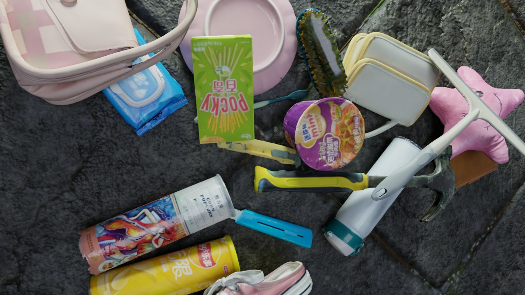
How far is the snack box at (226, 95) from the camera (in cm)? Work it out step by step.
Edge pixels: (220, 35), (228, 142)
Actual span across the view ≈ 15.7 cm
Apparent span = sqrt((228 - 220)^2 + (142 - 35)^2) = 107 px
Focal length ≈ 380 px
Distance from the camera = focal length * actual span / apparent span = 380 * 15.7 / 107 = 55.8 cm
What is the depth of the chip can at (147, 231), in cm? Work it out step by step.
Edge pixels: (82, 255), (229, 193)
Actual span across the view ≈ 23.6 cm
Apparent span = sqrt((229 - 82)^2 + (255 - 193)^2) = 160 px
Distance from the camera = focal length * actual span / apparent span = 380 * 23.6 / 160 = 56.0 cm
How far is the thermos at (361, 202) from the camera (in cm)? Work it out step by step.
Edge pixels: (417, 144), (335, 249)
Actual span across the view ≈ 23.3 cm
Apparent span = sqrt((417 - 335)^2 + (249 - 144)^2) = 133 px
Distance from the camera = focal length * actual span / apparent span = 380 * 23.3 / 133 = 66.6 cm
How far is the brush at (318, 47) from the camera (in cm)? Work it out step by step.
Edge pixels: (307, 8), (334, 97)
Actual span across the view ≈ 14.6 cm
Apparent span = sqrt((334 - 307)^2 + (97 - 8)^2) = 93 px
Distance from the camera = focal length * actual span / apparent span = 380 * 14.6 / 93 = 59.7 cm
